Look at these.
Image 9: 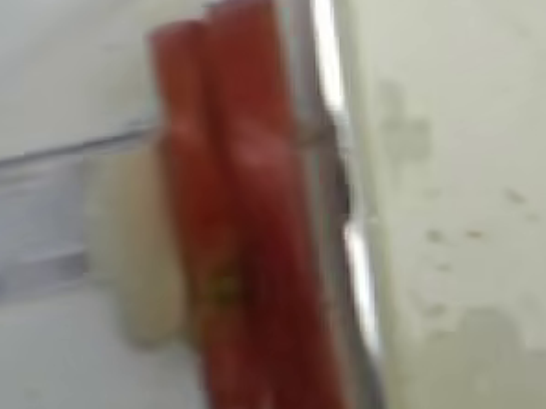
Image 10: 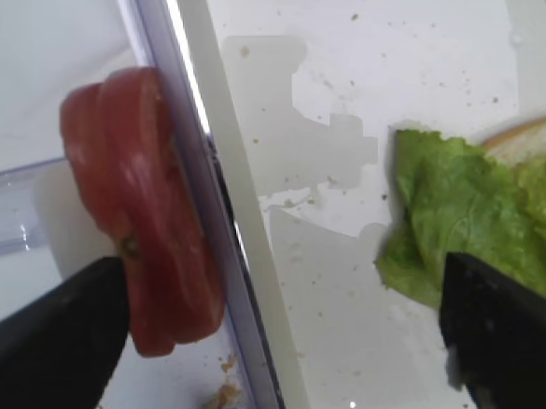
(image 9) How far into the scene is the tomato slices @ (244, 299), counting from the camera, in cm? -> 16.8cm
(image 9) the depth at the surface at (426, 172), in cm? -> 22.1cm
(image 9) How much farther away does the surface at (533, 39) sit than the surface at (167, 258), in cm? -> 4.5cm
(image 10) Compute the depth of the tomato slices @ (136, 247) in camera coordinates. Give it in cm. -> 14.0cm
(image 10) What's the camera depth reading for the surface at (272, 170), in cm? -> 19.1cm
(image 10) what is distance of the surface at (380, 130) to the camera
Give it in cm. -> 18.6cm
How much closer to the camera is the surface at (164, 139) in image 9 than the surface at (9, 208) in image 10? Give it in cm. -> 3.7cm
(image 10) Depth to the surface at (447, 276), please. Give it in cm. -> 11.7cm
